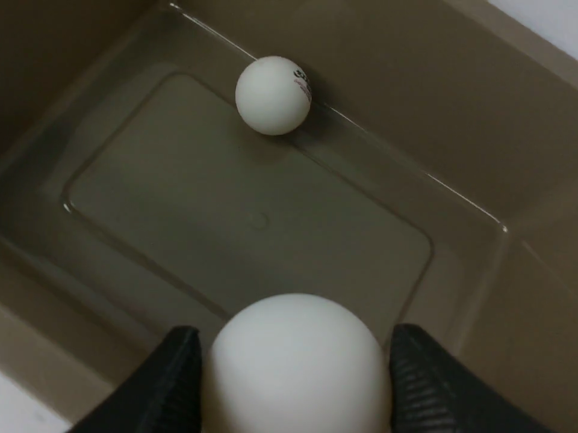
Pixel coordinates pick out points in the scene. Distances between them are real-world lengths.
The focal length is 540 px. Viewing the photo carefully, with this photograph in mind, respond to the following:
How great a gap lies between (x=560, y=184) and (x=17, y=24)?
0.874ft

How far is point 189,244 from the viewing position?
274mm

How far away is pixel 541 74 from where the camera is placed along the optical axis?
9.60 inches

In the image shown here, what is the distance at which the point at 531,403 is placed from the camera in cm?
22.6

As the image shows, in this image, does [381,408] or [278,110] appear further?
[278,110]

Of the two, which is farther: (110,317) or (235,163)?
(235,163)

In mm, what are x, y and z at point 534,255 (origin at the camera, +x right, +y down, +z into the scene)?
(133, 22, 301)

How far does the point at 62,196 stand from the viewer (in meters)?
0.268

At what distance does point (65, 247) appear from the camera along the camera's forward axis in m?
0.259

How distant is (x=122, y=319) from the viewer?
0.253 metres

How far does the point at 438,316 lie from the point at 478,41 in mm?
138

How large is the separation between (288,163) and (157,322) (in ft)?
0.370

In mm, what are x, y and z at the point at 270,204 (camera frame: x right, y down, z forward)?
(-10, -7, 293)

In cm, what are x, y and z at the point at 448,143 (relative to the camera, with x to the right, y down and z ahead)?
(8.6, -4.0, 30.0)

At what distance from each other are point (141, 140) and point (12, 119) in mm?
62

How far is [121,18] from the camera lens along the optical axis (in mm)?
298

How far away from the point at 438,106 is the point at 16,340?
22.3 centimetres

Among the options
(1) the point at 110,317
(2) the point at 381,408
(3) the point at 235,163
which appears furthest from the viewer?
(3) the point at 235,163

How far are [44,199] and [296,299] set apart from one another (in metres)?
0.199

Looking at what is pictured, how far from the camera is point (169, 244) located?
0.272 metres

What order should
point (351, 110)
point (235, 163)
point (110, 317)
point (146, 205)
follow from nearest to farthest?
1. point (110, 317)
2. point (146, 205)
3. point (235, 163)
4. point (351, 110)

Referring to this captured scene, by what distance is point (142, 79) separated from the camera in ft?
1.000

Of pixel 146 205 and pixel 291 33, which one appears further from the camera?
pixel 291 33
